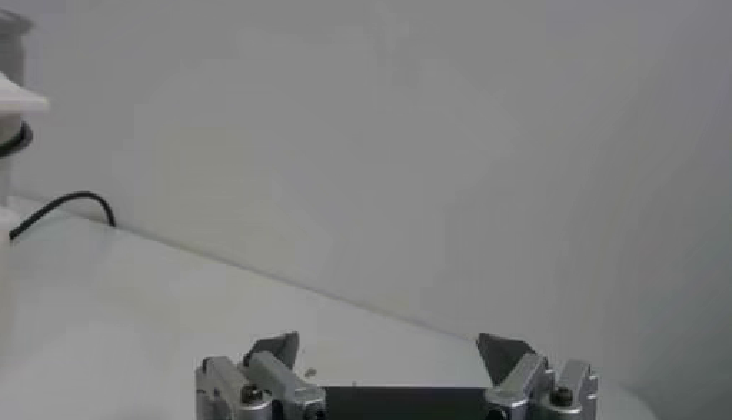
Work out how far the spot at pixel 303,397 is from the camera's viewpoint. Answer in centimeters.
14.4
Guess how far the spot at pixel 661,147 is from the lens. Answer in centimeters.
43.1
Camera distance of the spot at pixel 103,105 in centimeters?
54.3
